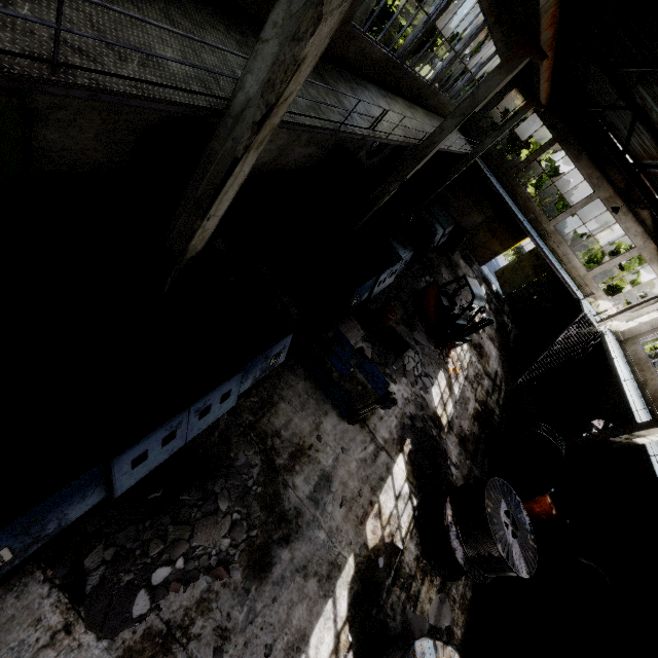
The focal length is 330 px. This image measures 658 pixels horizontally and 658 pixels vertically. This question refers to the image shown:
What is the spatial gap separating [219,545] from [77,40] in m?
6.67

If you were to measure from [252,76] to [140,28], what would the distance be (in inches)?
59.9

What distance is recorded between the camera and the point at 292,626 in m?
5.62

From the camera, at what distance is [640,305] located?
58.7ft

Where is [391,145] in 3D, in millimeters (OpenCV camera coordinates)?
(3285, -9692, 17375)

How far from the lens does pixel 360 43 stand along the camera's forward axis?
352 inches

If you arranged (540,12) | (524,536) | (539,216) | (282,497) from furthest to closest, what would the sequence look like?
(539,216) > (524,536) > (540,12) > (282,497)

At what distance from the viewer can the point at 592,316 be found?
19609 mm

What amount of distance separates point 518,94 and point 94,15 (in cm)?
3533

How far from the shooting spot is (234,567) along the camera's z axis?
5500mm

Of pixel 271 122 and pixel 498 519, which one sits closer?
pixel 271 122

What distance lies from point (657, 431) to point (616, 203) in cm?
1473

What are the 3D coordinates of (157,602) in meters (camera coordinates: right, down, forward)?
(-2.44, 3.91, 4.70)

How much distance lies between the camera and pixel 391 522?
8.00m

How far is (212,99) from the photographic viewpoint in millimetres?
4258

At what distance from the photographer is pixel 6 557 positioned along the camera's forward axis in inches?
126

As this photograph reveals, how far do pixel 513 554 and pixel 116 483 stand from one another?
8.34 meters

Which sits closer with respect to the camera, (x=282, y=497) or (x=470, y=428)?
(x=282, y=497)

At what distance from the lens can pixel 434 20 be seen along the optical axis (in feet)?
33.6

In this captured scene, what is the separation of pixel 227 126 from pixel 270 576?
7168mm

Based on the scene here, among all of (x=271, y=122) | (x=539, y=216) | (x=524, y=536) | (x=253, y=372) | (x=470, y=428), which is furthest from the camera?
(x=539, y=216)

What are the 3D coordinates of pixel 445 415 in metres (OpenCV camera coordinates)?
(4.19, 3.12, 11.82)

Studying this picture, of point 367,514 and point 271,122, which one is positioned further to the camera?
point 367,514
